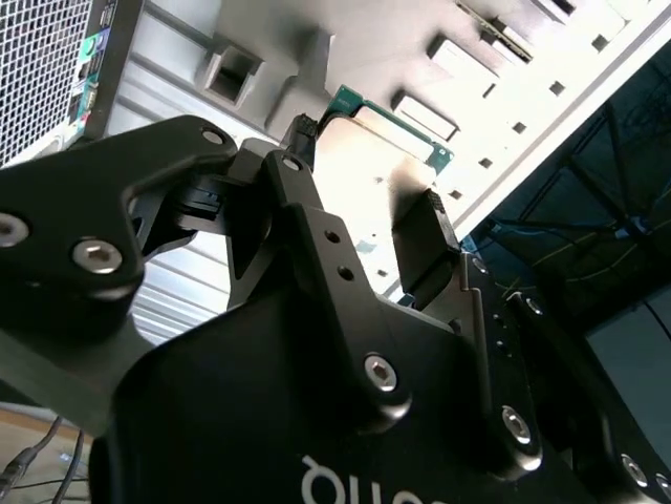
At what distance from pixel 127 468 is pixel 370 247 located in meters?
0.13

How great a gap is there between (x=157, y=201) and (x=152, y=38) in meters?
0.28

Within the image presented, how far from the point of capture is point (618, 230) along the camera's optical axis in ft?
3.33

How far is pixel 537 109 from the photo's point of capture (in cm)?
34.3

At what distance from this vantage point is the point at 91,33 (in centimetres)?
26.5

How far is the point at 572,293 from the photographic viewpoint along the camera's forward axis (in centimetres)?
160.4

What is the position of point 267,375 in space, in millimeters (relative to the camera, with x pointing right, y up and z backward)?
(-10, -20, -67)

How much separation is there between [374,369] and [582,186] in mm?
1472

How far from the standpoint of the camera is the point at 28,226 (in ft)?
0.20

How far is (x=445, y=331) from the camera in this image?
99 mm

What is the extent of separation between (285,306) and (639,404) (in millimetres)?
1488

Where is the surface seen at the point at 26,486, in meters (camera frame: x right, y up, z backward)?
(-0.766, -0.590, -1.028)

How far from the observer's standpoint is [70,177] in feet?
0.24

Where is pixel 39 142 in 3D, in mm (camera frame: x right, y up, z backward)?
(-192, 70, -268)

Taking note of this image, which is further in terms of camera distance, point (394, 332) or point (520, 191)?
point (520, 191)

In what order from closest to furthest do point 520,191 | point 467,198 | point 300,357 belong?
1. point 300,357
2. point 467,198
3. point 520,191

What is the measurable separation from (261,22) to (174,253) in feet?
0.82

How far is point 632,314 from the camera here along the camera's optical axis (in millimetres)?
1179

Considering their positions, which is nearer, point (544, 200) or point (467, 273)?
point (467, 273)

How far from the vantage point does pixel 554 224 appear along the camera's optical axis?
1229mm

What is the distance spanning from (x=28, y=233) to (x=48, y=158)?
0.02 meters

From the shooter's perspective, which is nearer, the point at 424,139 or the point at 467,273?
the point at 467,273

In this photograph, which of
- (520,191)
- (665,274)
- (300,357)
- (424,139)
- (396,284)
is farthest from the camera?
(520,191)
